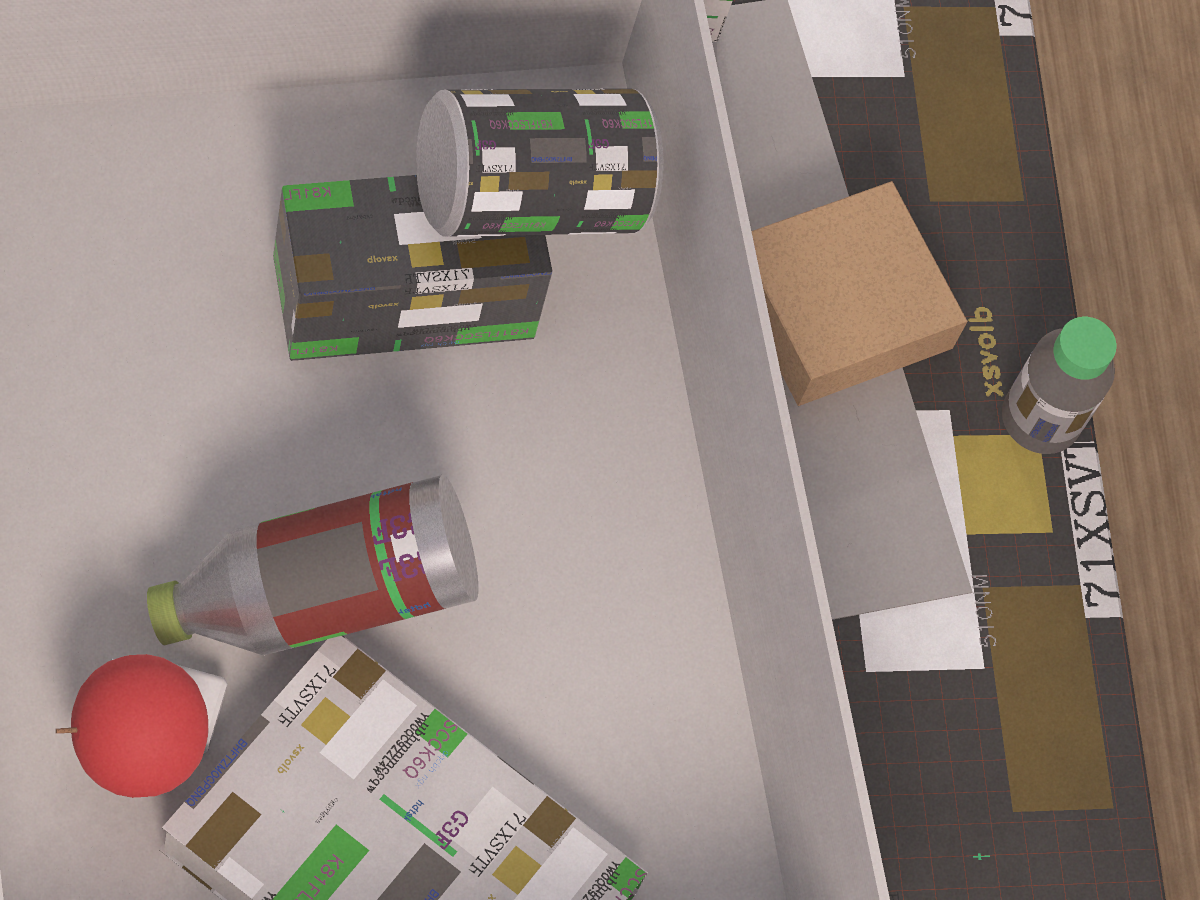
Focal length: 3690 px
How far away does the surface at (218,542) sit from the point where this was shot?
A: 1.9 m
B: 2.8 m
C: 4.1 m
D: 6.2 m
A
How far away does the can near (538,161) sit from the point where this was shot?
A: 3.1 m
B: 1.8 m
B
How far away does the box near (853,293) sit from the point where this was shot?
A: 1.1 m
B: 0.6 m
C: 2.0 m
C
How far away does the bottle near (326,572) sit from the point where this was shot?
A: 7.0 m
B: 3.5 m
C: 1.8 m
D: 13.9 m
C
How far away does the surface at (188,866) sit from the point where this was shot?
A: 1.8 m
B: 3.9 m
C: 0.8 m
A
